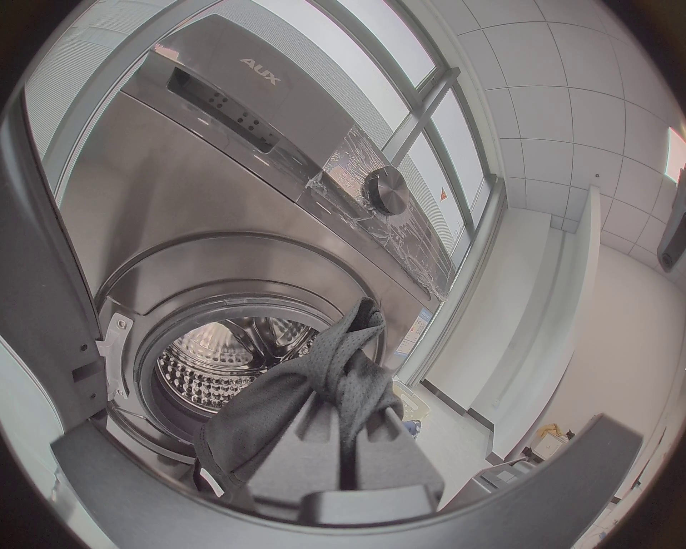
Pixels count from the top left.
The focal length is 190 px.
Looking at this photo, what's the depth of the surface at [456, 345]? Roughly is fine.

About 79 inches from the camera.

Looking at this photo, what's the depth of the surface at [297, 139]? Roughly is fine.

About 5 inches from the camera.

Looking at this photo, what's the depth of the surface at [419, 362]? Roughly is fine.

About 73 inches from the camera.

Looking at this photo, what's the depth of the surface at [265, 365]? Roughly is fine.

About 21 inches from the camera.

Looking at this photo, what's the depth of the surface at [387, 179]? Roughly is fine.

About 8 inches from the camera.

